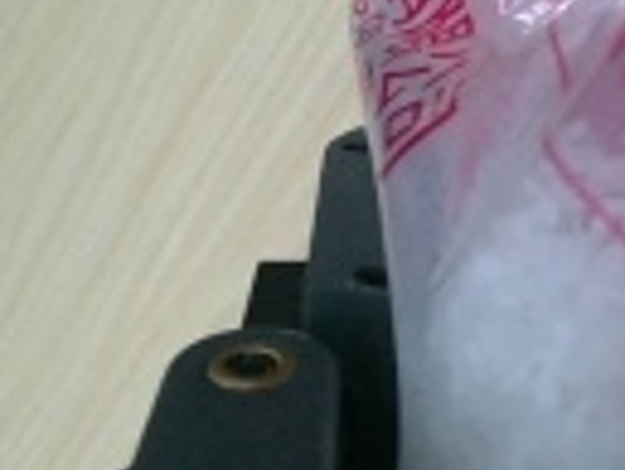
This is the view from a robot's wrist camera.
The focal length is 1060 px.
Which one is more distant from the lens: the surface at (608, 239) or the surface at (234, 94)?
the surface at (234, 94)

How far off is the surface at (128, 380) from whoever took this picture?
roughly 9.8 inches

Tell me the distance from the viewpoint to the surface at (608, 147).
roughly 2.6 inches

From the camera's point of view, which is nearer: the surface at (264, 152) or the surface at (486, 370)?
the surface at (486, 370)

